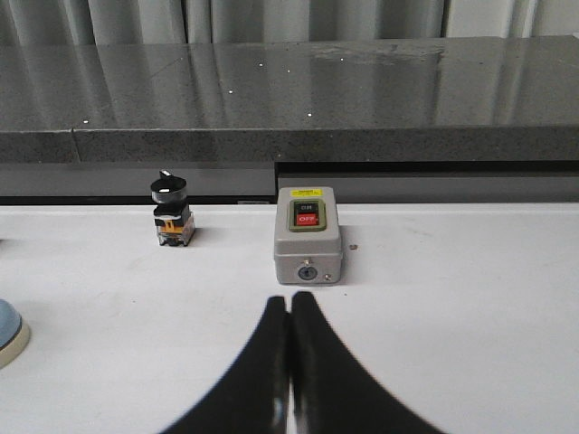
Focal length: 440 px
Is point 365,396 nearer to the point the photo was taken from than point 385,258? (yes/no) Answer: yes
What's the camera's distance to point 141,176 in cm? Answer: 52.9 cm
Estimate the distance between the camera and point 196,298. In cm, please. Answer: 38.8 cm
I'm wondering how far point 196,298 is from point 365,396. In cm, please. Answer: 33.5 cm
